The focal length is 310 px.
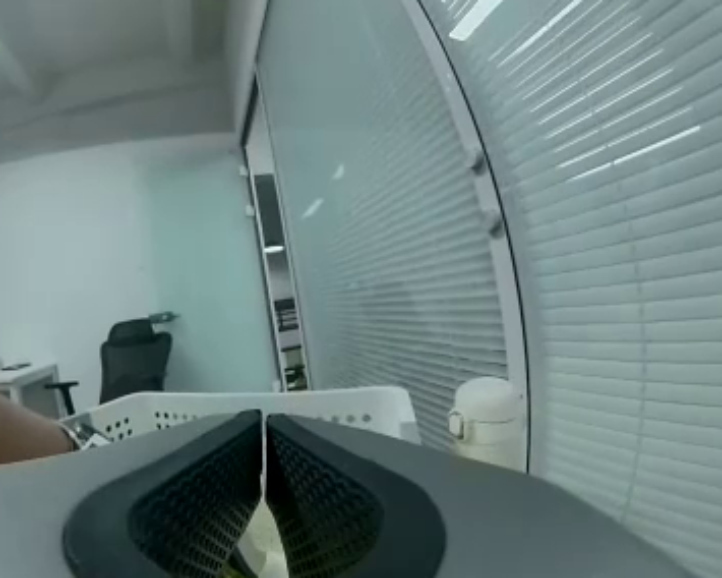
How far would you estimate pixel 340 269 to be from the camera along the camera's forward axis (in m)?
0.983

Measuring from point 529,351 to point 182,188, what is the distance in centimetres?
231.7

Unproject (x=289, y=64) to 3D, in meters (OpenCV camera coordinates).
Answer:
(-0.233, -0.891, 1.013)

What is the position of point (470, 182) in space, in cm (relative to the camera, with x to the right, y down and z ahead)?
(18.5, -16.8, 49.6)

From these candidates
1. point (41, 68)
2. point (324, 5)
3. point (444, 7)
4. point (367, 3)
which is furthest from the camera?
point (41, 68)

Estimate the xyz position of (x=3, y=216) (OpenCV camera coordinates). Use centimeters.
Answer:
(-266.3, -50.2, 126.4)

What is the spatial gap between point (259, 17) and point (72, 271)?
2.089 metres

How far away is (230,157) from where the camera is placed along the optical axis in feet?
6.988

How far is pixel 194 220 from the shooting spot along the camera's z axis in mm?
1974

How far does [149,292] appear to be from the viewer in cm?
180.9

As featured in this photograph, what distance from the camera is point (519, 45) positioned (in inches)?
14.17

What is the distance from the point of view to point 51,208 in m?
1.469

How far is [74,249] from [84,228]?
0.173 metres

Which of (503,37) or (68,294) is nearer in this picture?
(503,37)

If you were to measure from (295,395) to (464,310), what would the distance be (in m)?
0.358

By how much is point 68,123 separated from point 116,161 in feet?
2.113

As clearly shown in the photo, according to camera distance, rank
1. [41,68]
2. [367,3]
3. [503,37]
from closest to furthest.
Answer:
[503,37]
[367,3]
[41,68]

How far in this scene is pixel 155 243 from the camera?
1.839m

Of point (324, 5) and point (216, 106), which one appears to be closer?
point (324, 5)

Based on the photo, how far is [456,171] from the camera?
0.516 m

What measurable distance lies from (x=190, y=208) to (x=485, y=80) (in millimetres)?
2132

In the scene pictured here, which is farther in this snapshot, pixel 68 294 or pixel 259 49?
pixel 68 294

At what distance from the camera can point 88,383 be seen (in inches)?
62.11
